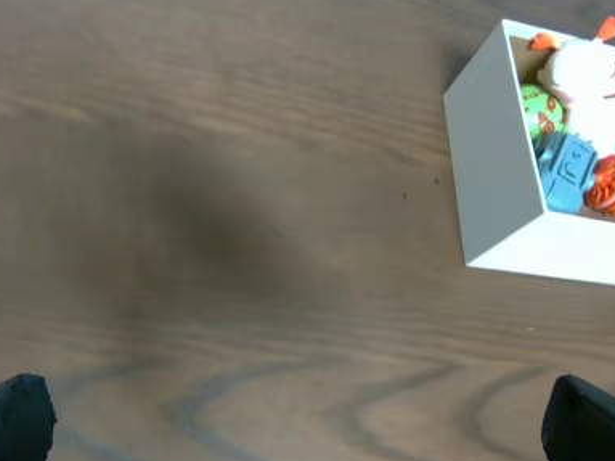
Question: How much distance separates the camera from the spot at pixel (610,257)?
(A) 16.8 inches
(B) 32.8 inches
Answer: (A) 16.8 inches

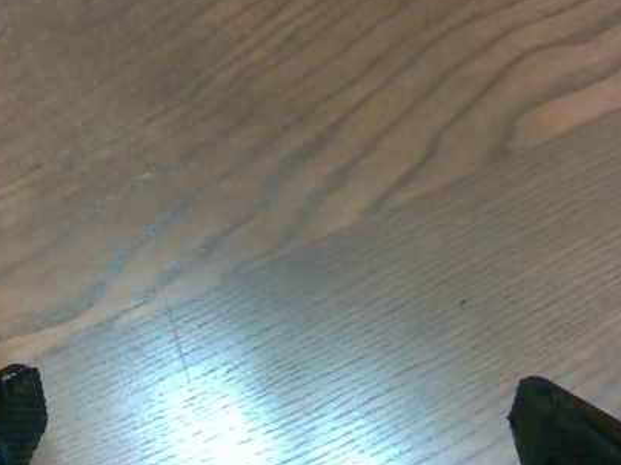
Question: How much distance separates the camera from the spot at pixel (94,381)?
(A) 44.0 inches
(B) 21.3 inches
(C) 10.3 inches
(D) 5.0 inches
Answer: (C) 10.3 inches

